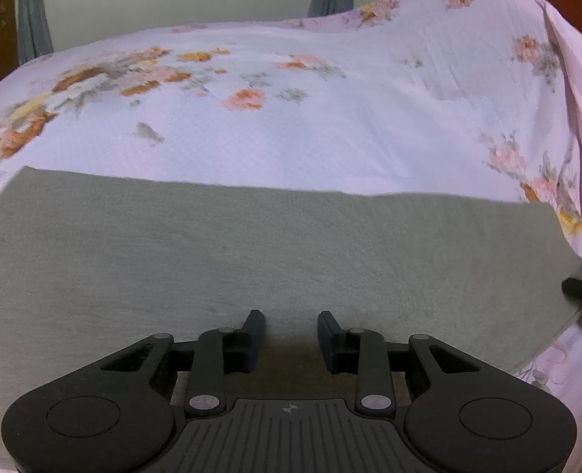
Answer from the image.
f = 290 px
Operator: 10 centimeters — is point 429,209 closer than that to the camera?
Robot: no
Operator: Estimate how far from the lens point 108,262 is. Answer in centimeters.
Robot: 15.9
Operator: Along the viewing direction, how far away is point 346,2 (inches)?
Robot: 53.4
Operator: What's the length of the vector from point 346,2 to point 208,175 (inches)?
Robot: 72.4
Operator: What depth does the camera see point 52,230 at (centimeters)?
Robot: 16.5
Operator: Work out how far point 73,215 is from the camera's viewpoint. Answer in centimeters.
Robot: 17.5
